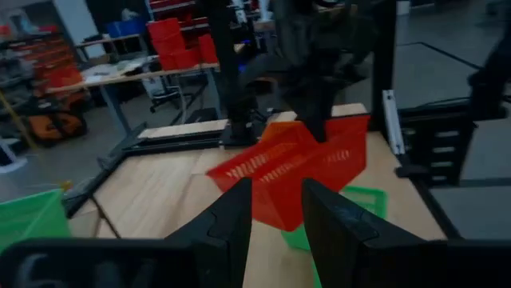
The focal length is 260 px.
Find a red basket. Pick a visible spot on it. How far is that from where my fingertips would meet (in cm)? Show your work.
Where the fingertips would meet: at (281, 191), depth: about 11.0 cm
Red basket: at (162, 28), depth: about 203.0 cm
Forward = object depth - fingertip depth = 203.0 - 11.0 = 192.0 cm
Right of the fingertips: about -75.8 cm
Down from the fingertips: about -95.0 cm
Straight-line distance = sqrt(forward^2 + right^2 + down^2) = sqrt(192.0^2 + (-75.8)^2 + (-95.0)^2) = 227.2 cm
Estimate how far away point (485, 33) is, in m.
3.897
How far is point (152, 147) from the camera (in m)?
0.793
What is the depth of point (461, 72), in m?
2.969
